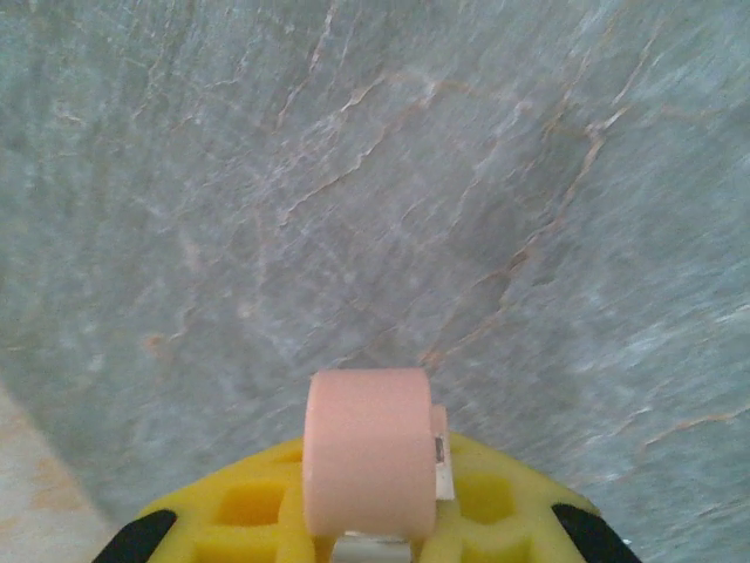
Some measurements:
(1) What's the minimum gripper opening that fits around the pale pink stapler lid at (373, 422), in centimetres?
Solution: 1.7
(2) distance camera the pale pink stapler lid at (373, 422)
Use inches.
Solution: 2.4
